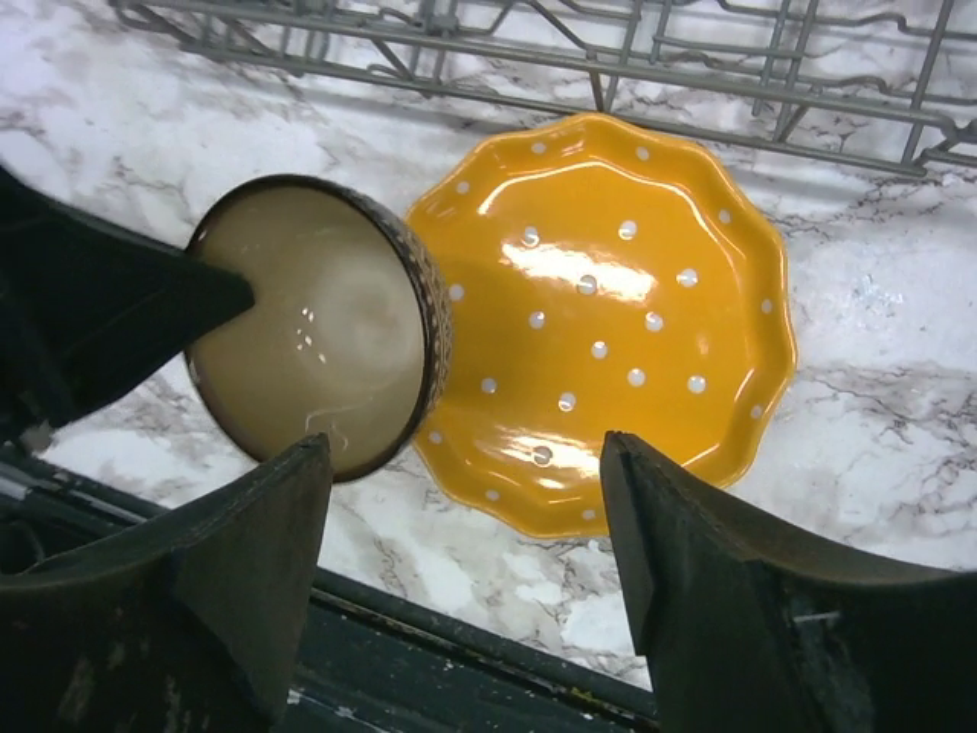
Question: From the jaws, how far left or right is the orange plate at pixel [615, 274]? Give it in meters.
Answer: right: 0.064

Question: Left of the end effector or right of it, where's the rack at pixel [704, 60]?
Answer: right

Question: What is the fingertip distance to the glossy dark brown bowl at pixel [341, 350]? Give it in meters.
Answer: 0.129

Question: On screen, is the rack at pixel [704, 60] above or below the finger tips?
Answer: above

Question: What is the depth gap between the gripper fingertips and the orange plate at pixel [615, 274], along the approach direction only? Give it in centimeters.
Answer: 13.6

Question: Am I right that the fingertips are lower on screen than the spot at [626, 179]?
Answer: yes

